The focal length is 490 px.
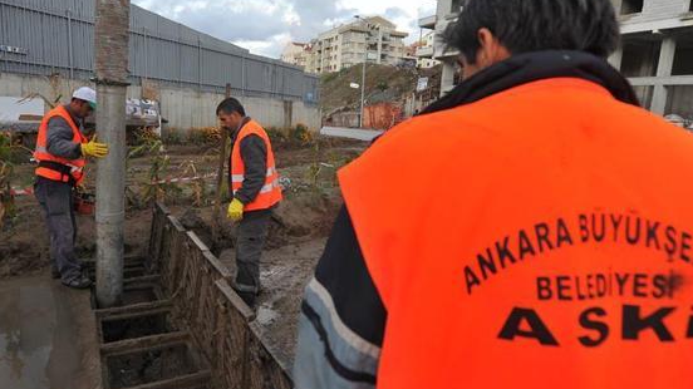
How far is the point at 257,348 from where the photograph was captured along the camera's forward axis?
2532 mm

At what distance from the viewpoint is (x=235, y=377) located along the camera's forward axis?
3.01m

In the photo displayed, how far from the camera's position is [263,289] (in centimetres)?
538

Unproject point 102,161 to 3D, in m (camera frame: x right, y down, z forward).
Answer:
(-2.13, -0.29, 4.21)

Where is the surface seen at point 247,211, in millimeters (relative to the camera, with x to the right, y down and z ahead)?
(-962, 168, 4711)

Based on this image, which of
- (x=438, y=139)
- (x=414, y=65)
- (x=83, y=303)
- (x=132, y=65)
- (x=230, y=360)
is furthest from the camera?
(x=414, y=65)

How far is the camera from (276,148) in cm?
2096

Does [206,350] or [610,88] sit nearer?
[610,88]

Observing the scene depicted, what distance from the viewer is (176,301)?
4.48m

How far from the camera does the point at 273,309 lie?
16.1 feet

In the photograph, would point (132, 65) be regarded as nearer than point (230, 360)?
No

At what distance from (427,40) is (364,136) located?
120 ft

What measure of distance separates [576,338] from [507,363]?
0.12m

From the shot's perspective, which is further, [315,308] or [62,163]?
[62,163]

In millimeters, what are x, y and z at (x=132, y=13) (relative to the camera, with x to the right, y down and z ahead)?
(-8728, -7370, 19914)

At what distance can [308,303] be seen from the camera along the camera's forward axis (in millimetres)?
1019

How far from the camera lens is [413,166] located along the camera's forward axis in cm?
86

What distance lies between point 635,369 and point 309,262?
18.7 feet

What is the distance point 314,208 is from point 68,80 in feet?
43.9

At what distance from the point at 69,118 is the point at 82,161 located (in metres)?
0.43

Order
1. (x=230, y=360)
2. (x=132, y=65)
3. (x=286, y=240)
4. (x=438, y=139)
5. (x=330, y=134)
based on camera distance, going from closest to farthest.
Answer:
(x=438, y=139)
(x=230, y=360)
(x=286, y=240)
(x=132, y=65)
(x=330, y=134)

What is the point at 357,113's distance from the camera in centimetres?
5191

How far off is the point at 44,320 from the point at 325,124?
5045cm
